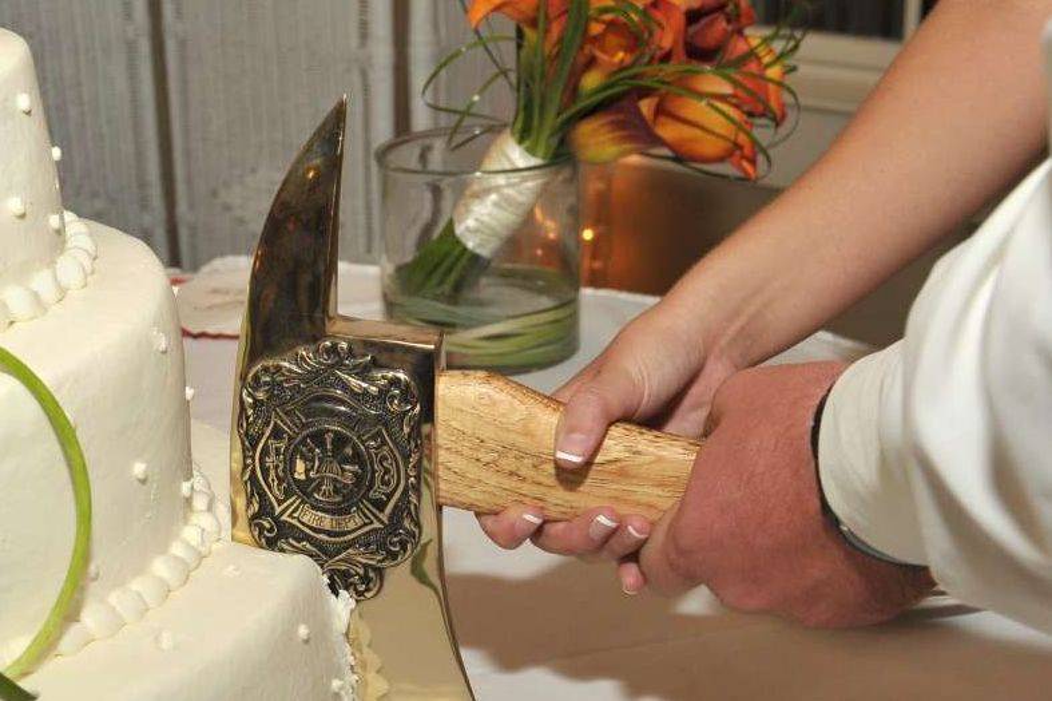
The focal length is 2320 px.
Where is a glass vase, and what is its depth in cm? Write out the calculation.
Pixel: (496, 281)
Endpoints: (411, 134), (550, 364)
Apparent size = sqrt((550 - 411)**2 + (364 - 134)**2) = 269 px
Physical size ~ 16.0 cm
Distance from the camera = focal length * physical size / apparent size = 2320 * 16.0 / 269 = 138.0 cm
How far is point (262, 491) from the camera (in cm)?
95.6
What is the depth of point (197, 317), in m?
1.498
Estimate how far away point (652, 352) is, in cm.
115.1
